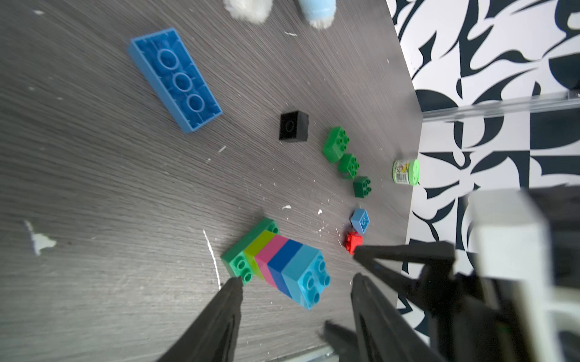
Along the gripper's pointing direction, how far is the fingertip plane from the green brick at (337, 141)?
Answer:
Approx. 24.4 centimeters
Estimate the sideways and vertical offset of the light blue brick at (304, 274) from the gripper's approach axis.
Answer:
Right by 0.8 centimeters and down by 5.0 centimeters
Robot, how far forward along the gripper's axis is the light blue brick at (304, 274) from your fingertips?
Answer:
Approx. 4.6 centimeters
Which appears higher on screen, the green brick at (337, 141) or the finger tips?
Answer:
The green brick at (337, 141)
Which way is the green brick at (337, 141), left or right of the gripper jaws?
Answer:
Right
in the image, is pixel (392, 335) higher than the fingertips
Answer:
No
